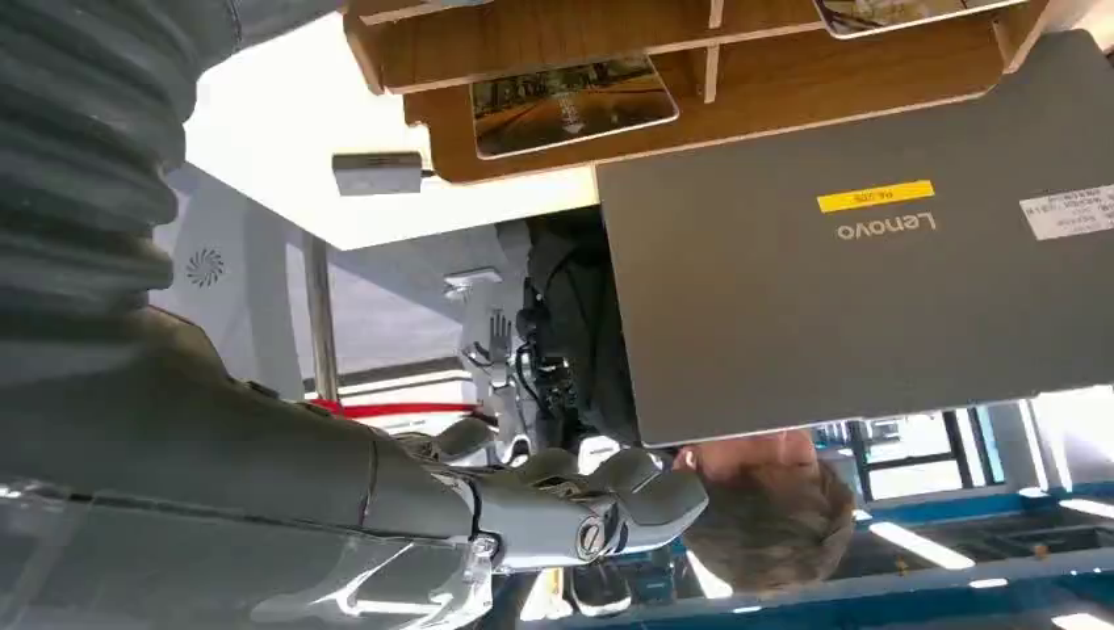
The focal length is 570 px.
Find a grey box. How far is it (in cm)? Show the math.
Position in the image: (376, 171)
Endpoints: (334, 175), (422, 172)
Size in pixels = √((422 - 334)² + (175 - 172)²) = 88 px
Real size ≈ 6.7 cm
Depth = focal length × real size / size in pixels = 570 × 6.7 / 88 = 43.4 cm
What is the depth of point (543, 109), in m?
0.15
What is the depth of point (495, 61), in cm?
16.5
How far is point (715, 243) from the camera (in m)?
0.37
